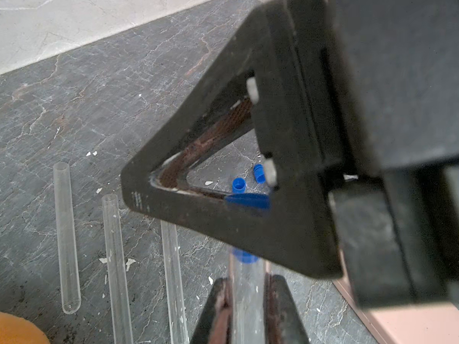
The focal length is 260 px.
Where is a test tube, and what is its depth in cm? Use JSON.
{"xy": [61, 168], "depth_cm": 29.4}
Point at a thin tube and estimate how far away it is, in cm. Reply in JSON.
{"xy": [170, 269], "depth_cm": 24.8}
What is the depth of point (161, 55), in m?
0.449
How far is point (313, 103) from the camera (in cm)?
6.3
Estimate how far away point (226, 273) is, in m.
0.255
